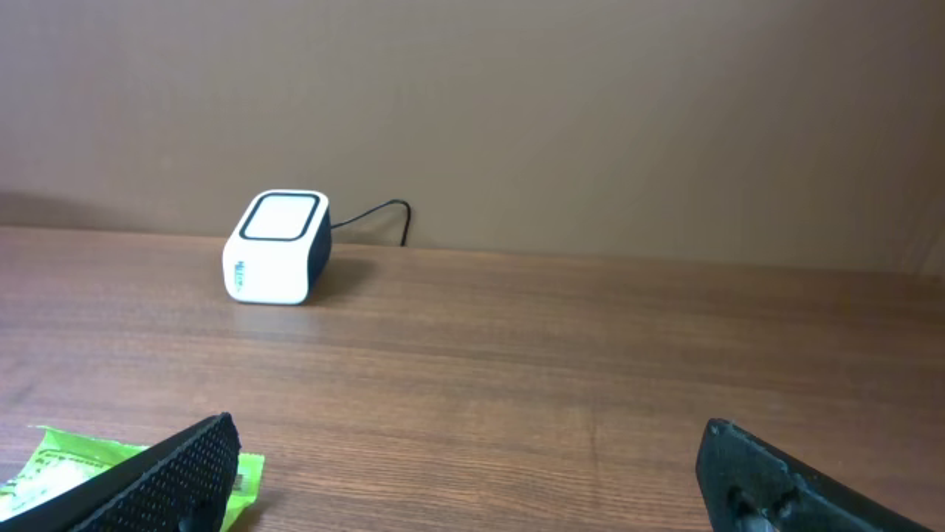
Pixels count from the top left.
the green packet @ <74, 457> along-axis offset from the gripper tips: 135 millimetres.
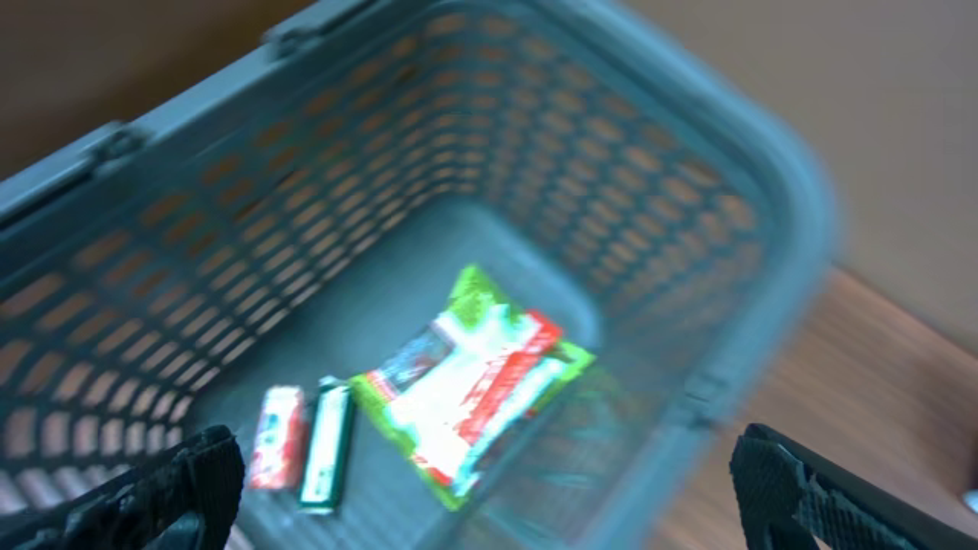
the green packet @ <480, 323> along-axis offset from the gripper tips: 310 millimetres.
